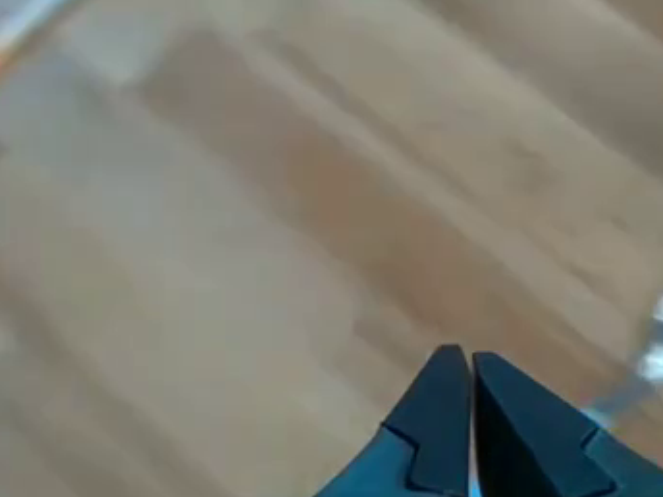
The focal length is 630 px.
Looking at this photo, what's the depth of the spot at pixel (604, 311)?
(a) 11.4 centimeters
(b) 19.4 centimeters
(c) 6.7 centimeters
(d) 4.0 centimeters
b
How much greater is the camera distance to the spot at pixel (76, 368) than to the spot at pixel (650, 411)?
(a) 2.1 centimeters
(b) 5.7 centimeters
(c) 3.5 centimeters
c
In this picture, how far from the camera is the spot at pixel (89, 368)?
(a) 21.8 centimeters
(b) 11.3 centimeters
a
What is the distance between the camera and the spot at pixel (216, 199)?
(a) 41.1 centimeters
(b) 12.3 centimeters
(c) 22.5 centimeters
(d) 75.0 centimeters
c
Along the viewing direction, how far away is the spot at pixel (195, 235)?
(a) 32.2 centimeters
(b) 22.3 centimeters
b
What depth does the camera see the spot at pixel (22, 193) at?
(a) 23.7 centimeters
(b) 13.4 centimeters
a
